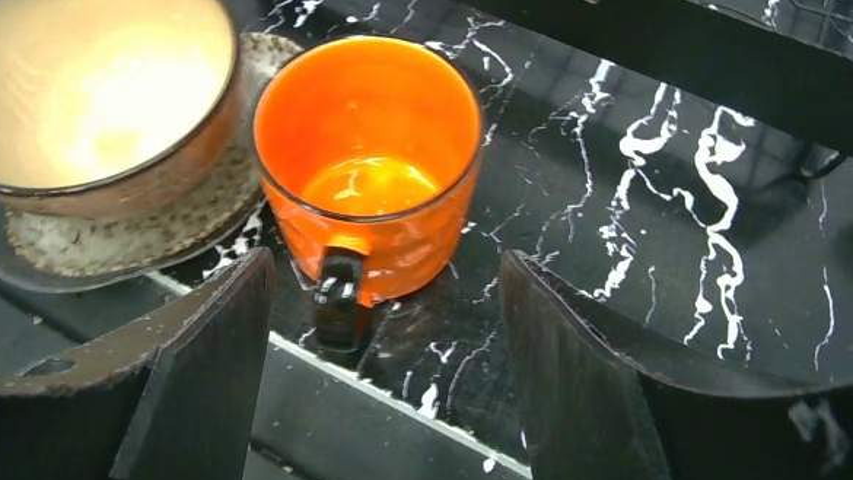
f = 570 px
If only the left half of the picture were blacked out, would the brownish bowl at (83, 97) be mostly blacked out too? yes
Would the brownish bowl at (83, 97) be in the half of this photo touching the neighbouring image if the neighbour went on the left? yes
